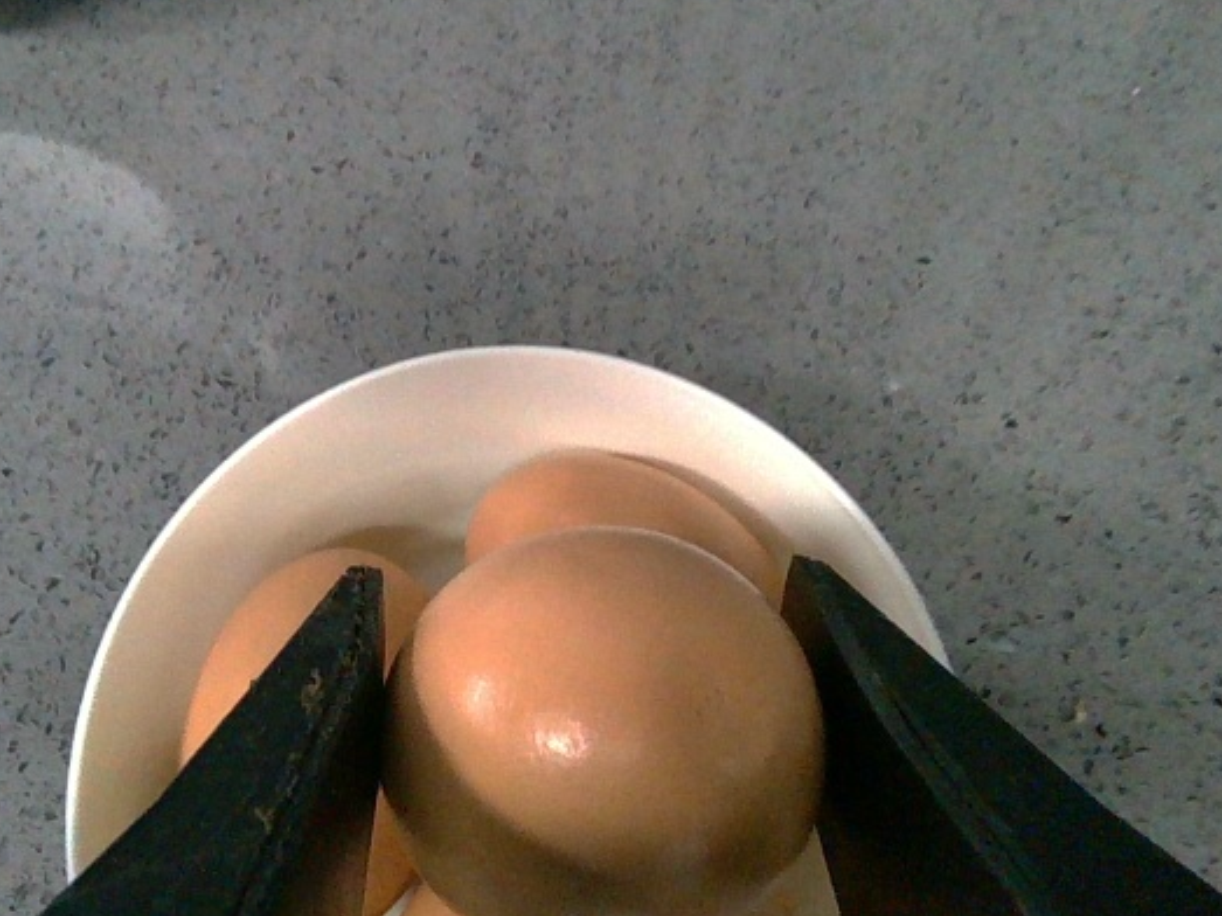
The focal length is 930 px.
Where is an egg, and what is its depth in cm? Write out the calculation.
Pixel: (603, 732)
Endpoints: (386, 732), (821, 732)
Span in pixels = 821 − 386 = 435 px
Physical span ≈ 3.9 cm
Depth = focal length × physical span ÷ span in pixels = 930 × 3.9 ÷ 435 = 8.3 cm
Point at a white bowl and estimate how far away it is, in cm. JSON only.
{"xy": [379, 463], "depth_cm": 15.4}
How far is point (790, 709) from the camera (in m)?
0.080
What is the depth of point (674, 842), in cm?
7.5
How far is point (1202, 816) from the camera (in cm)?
15.1
